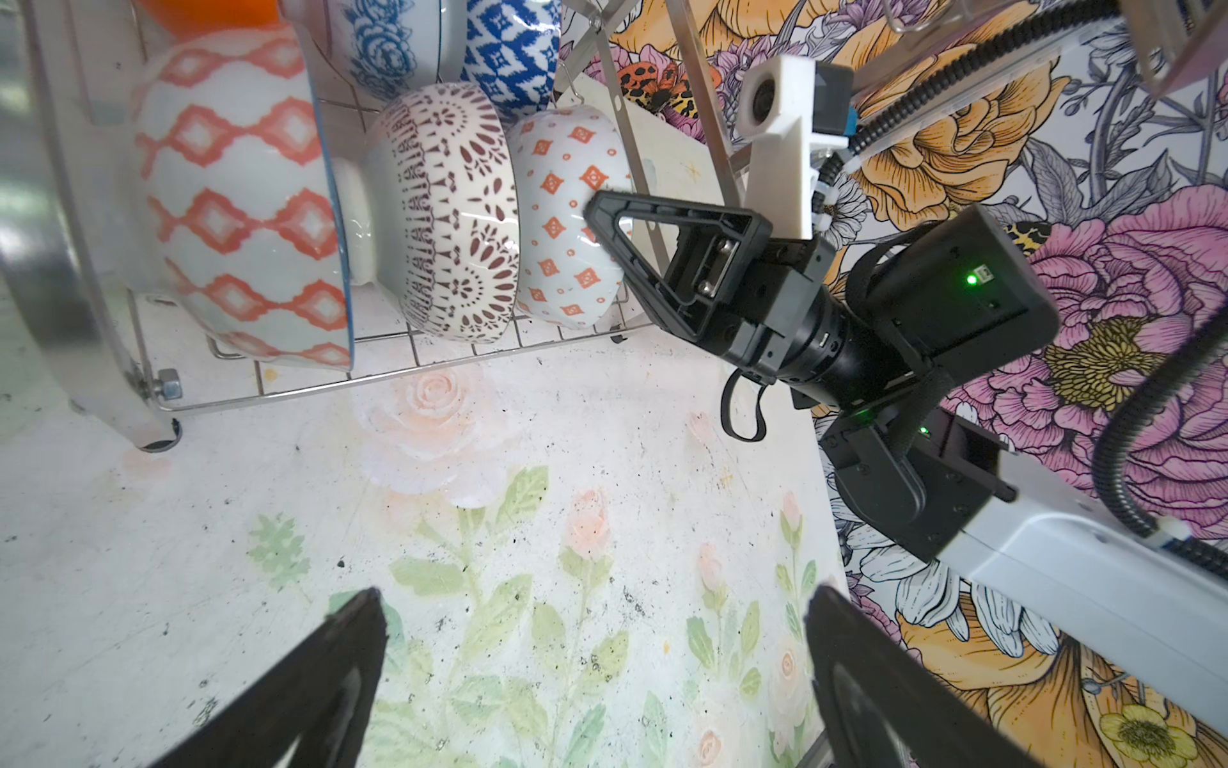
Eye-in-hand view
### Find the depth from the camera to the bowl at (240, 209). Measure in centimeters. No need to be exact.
12 cm

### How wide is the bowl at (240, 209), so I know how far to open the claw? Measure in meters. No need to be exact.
0.05 m

